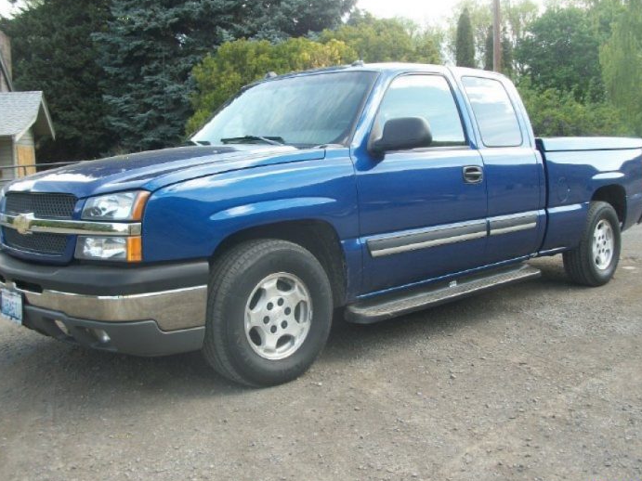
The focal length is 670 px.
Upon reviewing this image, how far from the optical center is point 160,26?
22018 millimetres

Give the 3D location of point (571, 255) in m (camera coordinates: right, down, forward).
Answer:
(2.35, 0.14, 6.29)

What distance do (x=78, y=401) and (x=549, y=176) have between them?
4.10 metres

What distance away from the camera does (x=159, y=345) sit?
3.42 m

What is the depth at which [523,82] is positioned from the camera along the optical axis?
68.0 ft

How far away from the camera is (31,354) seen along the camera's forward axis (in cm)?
450

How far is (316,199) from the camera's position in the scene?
3938mm

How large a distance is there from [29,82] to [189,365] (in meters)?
28.4

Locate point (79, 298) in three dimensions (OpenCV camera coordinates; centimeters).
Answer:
(-122, 29, 332)

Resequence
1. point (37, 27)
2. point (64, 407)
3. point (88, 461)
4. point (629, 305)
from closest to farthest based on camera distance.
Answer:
point (88, 461) < point (64, 407) < point (629, 305) < point (37, 27)

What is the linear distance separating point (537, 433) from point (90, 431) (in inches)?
87.5

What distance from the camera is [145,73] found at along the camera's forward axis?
23432 mm

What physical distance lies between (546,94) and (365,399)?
58.9 feet

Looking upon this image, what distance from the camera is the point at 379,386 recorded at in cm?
388

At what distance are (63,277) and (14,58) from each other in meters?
30.3

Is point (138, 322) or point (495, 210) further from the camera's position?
point (495, 210)

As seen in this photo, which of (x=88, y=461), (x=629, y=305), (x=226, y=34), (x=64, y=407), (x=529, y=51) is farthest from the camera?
(x=529, y=51)

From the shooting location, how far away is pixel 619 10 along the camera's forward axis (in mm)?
23231

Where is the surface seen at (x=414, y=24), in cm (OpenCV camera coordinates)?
(897, -2069, 6427)

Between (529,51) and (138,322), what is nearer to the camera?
(138,322)

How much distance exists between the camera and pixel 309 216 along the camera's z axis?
3.91 metres

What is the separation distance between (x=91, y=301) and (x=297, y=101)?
2.20m

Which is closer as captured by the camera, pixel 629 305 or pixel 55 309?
pixel 55 309
